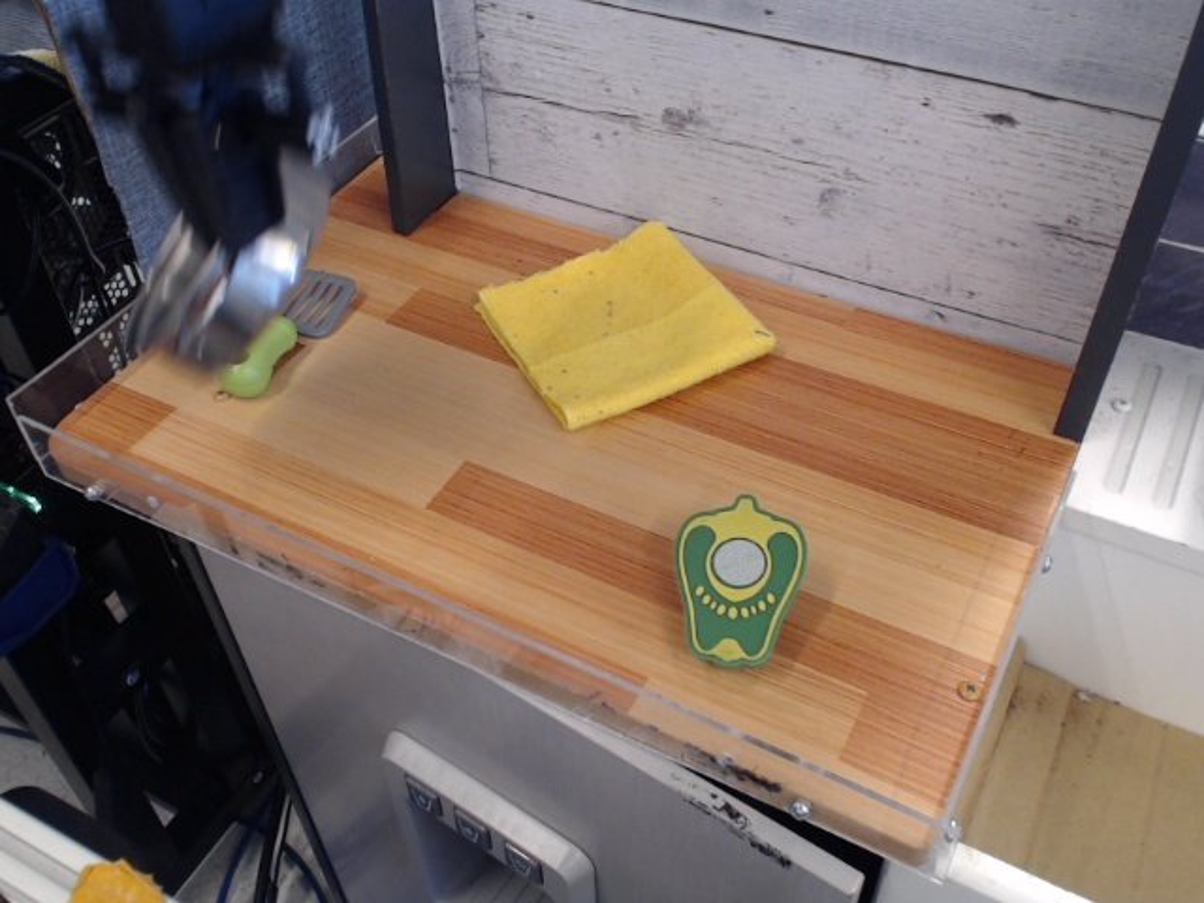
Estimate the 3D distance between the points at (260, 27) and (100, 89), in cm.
6.9
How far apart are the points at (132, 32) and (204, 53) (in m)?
0.023
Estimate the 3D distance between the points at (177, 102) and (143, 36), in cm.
2.5
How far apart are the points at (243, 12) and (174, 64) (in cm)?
2.8
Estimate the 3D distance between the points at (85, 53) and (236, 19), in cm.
6.1
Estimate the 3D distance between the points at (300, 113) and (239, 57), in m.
0.022
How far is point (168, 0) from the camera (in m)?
0.323
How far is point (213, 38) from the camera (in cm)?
33.9
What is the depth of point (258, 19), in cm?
34.8
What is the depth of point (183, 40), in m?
0.330
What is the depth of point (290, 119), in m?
0.332
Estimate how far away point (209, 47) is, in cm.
33.5
